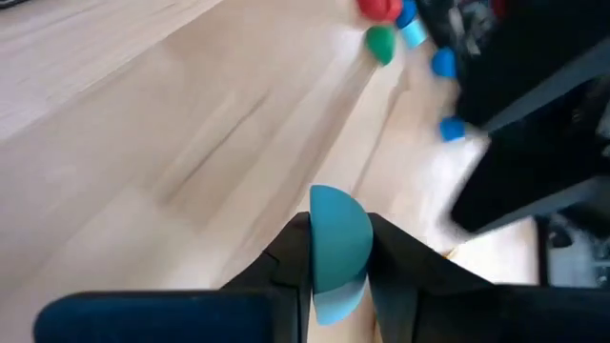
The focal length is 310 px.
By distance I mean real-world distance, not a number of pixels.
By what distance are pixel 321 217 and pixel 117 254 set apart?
113 millimetres

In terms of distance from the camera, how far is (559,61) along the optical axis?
0.073 meters

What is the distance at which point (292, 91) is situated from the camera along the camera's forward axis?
0.252 meters

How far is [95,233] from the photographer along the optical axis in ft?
0.469

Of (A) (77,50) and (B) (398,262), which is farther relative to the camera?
(A) (77,50)

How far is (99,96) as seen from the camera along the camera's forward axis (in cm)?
15.6

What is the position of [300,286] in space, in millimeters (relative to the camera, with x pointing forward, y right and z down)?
(66, -1, 24)

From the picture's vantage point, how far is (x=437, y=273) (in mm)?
64

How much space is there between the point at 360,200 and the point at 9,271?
0.232 metres

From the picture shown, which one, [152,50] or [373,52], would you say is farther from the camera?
[373,52]

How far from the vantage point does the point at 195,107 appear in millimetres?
192

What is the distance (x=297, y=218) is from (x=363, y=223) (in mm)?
22

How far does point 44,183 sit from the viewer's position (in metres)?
0.134

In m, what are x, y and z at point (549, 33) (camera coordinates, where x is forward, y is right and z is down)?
(0.078, 0.062, -0.035)

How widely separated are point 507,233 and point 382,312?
56.1 centimetres

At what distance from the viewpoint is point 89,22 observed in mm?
160

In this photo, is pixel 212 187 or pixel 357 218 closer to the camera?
pixel 357 218
